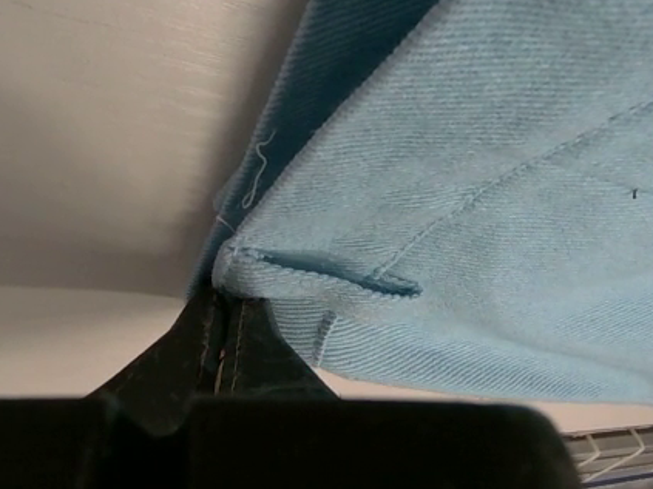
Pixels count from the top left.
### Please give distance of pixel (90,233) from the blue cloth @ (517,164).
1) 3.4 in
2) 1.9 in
1

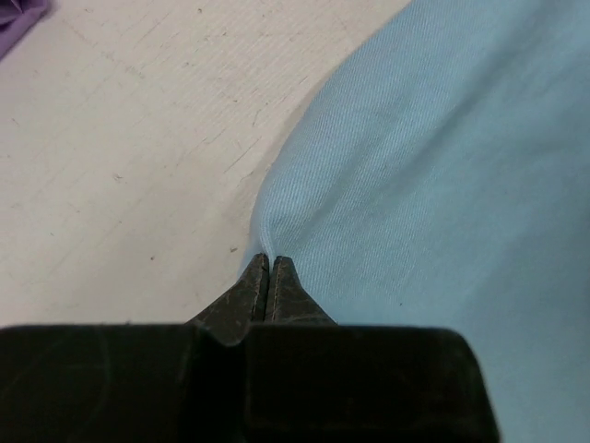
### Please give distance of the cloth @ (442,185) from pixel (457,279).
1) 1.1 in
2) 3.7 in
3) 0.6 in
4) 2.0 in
4

